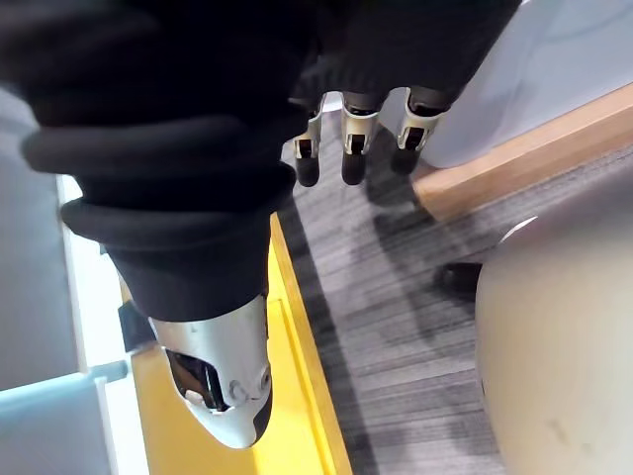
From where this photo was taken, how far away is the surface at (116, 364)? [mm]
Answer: 820 millimeters
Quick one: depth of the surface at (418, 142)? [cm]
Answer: 13.7 centimeters
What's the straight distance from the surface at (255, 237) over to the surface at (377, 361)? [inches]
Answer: 25.1 inches
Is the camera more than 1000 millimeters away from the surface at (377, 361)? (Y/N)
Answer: N
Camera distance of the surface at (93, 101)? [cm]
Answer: 4.3 centimeters
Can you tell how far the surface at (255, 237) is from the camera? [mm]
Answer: 60 millimeters
